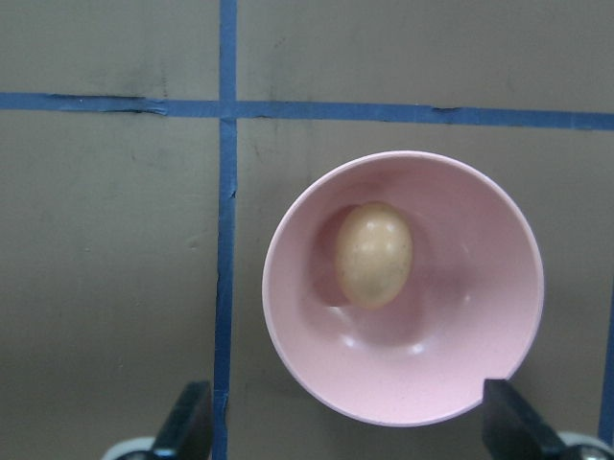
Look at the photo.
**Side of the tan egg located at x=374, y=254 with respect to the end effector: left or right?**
Right.

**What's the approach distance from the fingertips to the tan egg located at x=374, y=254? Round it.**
About 0.08 meters.

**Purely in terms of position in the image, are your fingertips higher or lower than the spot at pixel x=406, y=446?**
Higher.

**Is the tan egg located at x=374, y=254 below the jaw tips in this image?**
No.

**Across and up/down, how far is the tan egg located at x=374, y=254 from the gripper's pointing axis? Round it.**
Right: 0.02 meters; up: 0.04 meters.

